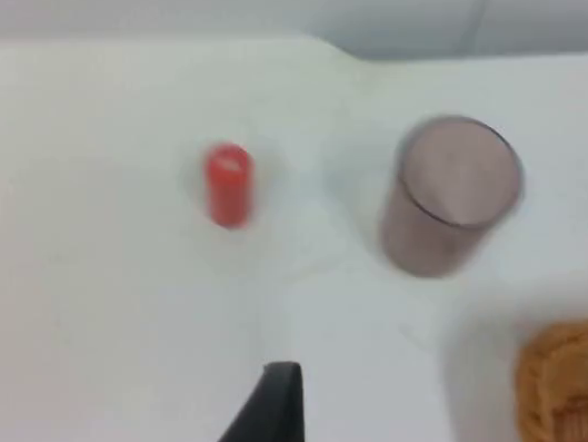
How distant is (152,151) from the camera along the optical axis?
46.5 cm

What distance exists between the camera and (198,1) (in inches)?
20.11

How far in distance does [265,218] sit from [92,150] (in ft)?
0.406

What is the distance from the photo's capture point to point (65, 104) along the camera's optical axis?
0.476m

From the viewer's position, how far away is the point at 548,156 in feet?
1.593

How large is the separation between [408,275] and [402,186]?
3.80 inches

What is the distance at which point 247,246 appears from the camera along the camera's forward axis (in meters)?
0.441

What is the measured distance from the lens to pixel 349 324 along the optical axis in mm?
423

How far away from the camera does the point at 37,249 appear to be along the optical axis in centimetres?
43.1

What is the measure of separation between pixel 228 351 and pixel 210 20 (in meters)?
0.252

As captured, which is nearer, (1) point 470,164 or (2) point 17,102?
(1) point 470,164

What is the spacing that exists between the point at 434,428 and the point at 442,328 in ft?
0.199

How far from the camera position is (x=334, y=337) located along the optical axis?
0.419 meters

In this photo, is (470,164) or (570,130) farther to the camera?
(570,130)

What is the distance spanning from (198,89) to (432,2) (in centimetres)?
20.6

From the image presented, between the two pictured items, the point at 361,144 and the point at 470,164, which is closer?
the point at 470,164

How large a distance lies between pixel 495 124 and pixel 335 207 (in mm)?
140

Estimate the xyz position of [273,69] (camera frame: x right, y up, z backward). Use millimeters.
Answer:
(-15, 111, -501)

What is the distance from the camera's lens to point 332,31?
0.559 meters

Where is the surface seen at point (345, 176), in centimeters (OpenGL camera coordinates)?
(3.5, 3.1, -46.7)

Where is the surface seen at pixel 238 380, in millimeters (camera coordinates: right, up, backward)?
(-33, -94, -405)
